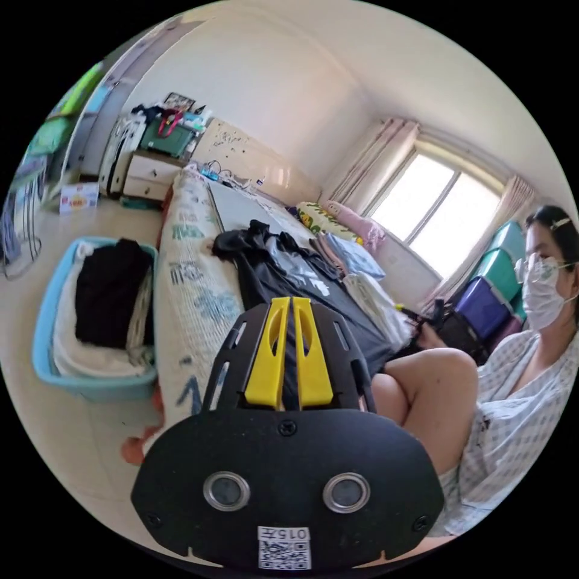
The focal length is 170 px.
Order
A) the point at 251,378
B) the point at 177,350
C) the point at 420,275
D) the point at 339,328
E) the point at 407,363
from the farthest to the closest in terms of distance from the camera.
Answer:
the point at 420,275 → the point at 407,363 → the point at 177,350 → the point at 339,328 → the point at 251,378

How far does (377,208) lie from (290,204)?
150.2cm

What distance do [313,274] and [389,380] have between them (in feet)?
1.551

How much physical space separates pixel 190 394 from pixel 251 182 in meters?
2.263

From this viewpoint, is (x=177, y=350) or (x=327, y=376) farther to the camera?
(x=177, y=350)

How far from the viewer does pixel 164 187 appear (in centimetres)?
117.9

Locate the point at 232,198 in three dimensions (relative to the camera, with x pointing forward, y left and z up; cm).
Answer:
(107.0, 43.4, 70.6)

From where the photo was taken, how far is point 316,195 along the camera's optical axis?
2.887 meters

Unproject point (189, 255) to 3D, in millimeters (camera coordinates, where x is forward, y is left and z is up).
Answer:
(362, 250, 98)

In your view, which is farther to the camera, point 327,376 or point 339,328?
point 339,328

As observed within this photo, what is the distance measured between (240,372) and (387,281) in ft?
7.833

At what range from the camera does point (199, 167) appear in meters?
1.325

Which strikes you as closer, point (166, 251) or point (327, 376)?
point (327, 376)

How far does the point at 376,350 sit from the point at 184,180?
60.72 inches

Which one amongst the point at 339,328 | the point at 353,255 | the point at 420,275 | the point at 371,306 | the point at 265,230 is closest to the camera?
the point at 339,328

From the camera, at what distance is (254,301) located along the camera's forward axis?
33.8 centimetres

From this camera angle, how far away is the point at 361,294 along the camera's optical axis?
2.725 feet

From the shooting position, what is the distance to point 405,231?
6.927 ft

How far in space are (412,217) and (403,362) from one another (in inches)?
103.82

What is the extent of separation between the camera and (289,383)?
23.4cm

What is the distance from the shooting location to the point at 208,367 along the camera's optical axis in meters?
0.203

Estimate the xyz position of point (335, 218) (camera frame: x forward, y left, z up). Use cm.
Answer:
(207.3, -58.0, 102.6)

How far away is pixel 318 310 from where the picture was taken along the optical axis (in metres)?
0.105
